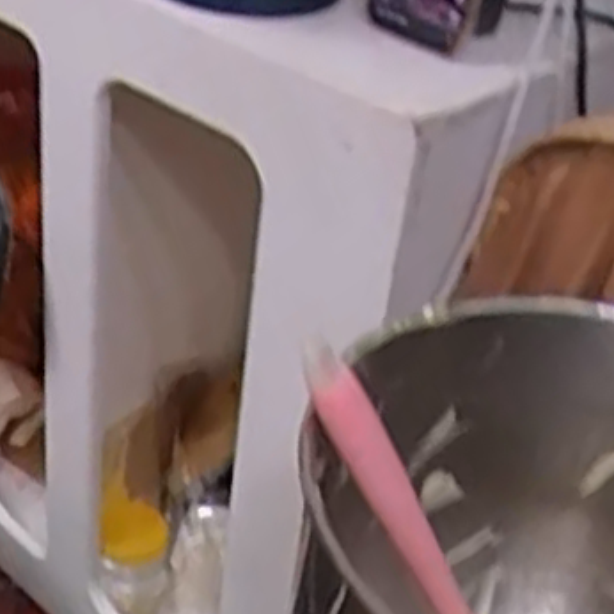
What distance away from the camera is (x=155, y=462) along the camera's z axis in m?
1.131

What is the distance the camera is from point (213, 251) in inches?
42.08

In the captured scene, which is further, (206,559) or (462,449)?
(206,559)

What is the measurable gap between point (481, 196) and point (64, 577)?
648 millimetres

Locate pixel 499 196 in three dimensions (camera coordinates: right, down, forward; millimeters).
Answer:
(124, -72, 723)

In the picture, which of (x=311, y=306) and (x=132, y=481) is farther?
(x=132, y=481)

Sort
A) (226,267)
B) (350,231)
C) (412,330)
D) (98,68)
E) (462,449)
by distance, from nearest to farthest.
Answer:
1. (412,330)
2. (462,449)
3. (350,231)
4. (98,68)
5. (226,267)

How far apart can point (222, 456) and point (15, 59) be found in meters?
0.437

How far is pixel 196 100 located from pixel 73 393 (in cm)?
36.2

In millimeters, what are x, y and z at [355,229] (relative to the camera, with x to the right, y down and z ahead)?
(30, -47, 683)

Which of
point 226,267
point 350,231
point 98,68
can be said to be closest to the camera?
point 350,231

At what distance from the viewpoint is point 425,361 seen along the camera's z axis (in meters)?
0.491

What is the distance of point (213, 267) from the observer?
1079 millimetres

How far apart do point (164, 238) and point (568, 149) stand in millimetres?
466

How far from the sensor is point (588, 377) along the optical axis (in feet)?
1.616

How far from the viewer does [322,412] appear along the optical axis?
1.351ft

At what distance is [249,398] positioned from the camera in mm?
813

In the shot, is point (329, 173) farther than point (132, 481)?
No

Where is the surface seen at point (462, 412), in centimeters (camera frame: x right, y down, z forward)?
(7.3, 5.0, 53.3)

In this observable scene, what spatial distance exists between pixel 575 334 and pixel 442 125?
0.671 ft

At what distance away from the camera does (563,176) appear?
0.689 meters

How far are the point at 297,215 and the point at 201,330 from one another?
408mm

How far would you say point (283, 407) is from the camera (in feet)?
2.530
